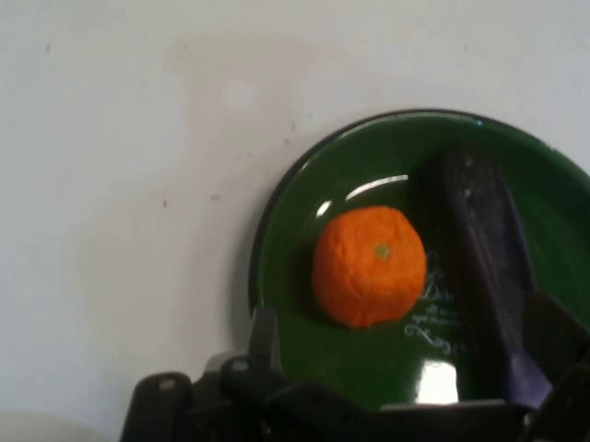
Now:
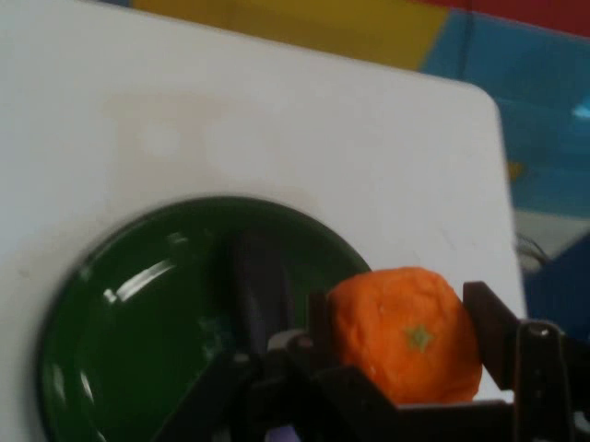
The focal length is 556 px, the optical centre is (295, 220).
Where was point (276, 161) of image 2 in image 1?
[476, 74]
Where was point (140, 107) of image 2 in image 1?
[320, 15]
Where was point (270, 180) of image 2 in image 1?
[472, 96]
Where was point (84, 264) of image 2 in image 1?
[285, 189]
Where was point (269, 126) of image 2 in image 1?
[465, 34]
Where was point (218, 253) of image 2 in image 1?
[422, 180]
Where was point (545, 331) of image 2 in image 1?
on the gripper
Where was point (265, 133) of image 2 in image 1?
[462, 42]
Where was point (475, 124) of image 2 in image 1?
out of view
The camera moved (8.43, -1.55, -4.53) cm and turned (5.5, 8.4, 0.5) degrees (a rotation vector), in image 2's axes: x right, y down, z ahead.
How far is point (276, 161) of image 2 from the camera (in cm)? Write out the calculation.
In image 1: (476, 74)
Lens distortion: small
Without the rotation = (476, 74) rotated by (-5.5, -8.4, -0.5) degrees = (386, 133)
Parallax in x = 386 - 276 = 110 px
Pixels from centre = 386 - 295 = 91 px
Depth = (focal length * move right - pixels from centre * move ahead) / parallax = (556 * 8.43 - 91 * (-4.53)) / 110 = (4687.08 - (-412.23)) / 110 = 5099.31 / 110 = 46.4 cm
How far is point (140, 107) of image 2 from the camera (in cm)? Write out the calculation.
In image 1: (320, 15)
Lens distortion: small
Without the rotation = (320, 15) rotated by (-5.5, -8.4, -0.5) degrees = (237, 73)
Parallax in x = 237 - 140 = 97 px
Pixels from centre = 237 - 295 = -58 px
Depth = (focal length * move right - pixels from centre * move ahead) / parallax = (556 * 8.43 - (-58) * (-4.53)) / 97 = (4687.08 - 262.74) / 97 = 4424.34 / 97 = 45.6 cm
